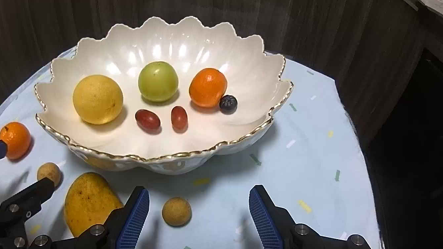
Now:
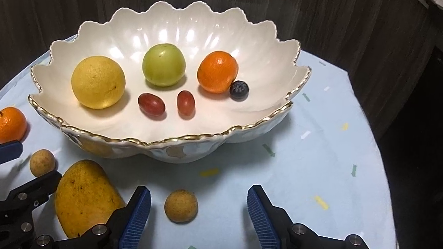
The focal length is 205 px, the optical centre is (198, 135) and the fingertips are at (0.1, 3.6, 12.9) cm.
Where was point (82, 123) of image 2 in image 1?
[85, 138]
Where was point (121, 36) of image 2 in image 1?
[117, 52]
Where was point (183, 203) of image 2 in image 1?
[178, 209]
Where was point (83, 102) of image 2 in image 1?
[84, 118]
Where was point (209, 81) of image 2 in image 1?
[200, 97]
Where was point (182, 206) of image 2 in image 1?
[177, 211]
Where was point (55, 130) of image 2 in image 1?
[60, 145]
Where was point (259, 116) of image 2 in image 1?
[245, 130]
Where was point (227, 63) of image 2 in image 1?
[216, 80]
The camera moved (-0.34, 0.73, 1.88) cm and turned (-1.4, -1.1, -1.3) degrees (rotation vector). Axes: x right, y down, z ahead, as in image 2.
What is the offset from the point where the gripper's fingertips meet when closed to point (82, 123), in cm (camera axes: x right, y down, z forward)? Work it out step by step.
In image 1: (85, 138)
Lens distortion: too large to triangulate
Depth ≈ 17.0 cm
Right of the camera ≈ -10.9 cm
Down from the camera ≈ -1.1 cm
Offset = (right, down, depth) - fingertips = (-10.9, -1.1, 17.0) - (0.1, 3.6, 12.9) = (-11.0, -4.7, 4.1) cm
Is that point where the fingertips would close? no
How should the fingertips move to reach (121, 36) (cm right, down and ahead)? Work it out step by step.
In image 1: (117, 52)
Lens distortion: too large to triangulate
Depth ≈ 26.0 cm
Right of the camera ≈ -11.4 cm
Down from the camera ≈ -14.4 cm
Offset = (right, down, depth) - fingertips = (-11.4, -14.4, 26.0) - (0.1, 3.6, 12.9) = (-11.5, -18.0, 13.1) cm
Is that point where the fingertips would close? no
